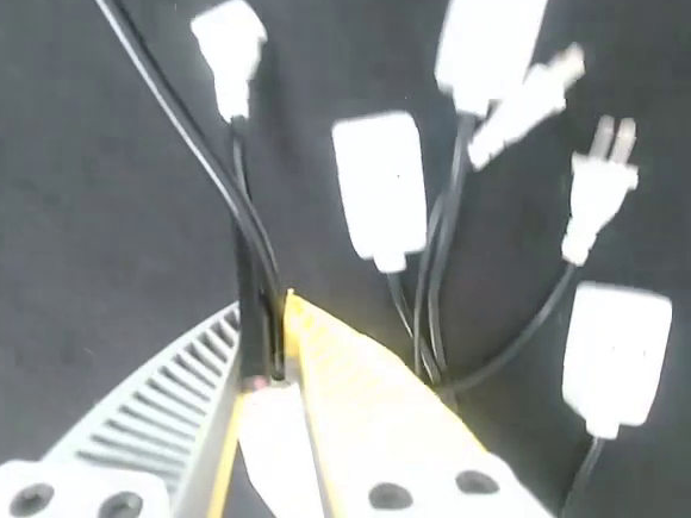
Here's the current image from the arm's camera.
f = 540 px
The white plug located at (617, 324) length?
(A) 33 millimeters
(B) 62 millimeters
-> B
